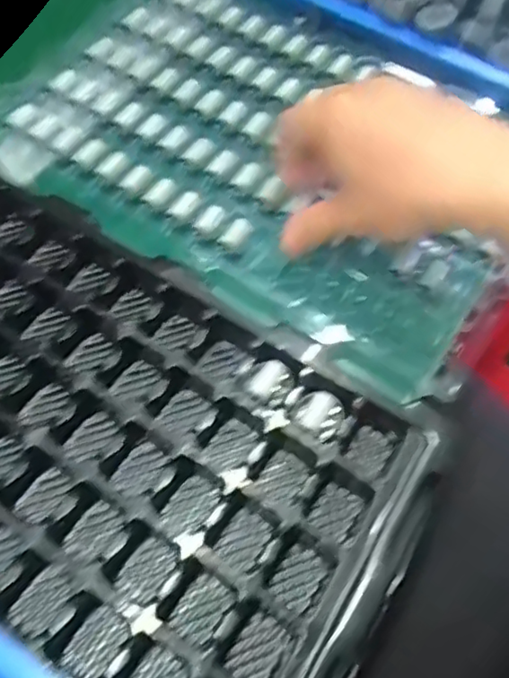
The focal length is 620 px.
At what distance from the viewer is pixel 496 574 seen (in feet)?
1.31

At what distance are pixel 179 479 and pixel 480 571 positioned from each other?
0.706ft

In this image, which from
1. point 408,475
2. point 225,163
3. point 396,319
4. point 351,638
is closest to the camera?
point 351,638

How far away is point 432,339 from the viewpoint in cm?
37.0

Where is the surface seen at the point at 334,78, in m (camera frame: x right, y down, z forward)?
(0.059, -0.193, 0.456)

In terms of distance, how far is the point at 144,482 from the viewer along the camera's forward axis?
0.33 meters

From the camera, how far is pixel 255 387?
34.3 centimetres

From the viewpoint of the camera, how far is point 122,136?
0.42m

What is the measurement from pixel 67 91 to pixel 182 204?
0.429ft

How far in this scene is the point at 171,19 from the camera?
0.49m

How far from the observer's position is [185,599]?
0.30 m

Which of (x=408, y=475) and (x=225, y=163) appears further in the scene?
(x=225, y=163)

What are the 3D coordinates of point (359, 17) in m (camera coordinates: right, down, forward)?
(0.078, -0.240, 0.457)

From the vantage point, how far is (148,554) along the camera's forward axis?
1.029 ft

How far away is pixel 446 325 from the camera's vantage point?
366mm

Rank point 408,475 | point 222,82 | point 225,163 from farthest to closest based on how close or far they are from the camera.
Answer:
point 222,82
point 225,163
point 408,475

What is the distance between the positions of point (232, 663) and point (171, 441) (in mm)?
108

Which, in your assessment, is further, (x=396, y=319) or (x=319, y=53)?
(x=319, y=53)

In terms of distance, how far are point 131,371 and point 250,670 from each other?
6.54 inches

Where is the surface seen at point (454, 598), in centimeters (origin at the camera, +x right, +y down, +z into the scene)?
(12.9, 16.8, 40.4)

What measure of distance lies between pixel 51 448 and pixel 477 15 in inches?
16.61

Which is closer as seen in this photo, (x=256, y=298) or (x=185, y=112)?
(x=256, y=298)

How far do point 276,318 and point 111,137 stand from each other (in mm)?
170
